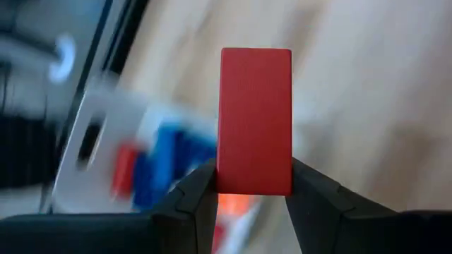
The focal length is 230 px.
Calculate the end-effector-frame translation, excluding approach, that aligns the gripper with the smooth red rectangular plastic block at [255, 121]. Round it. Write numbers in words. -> Right by zero centimetres and up by three centimetres.
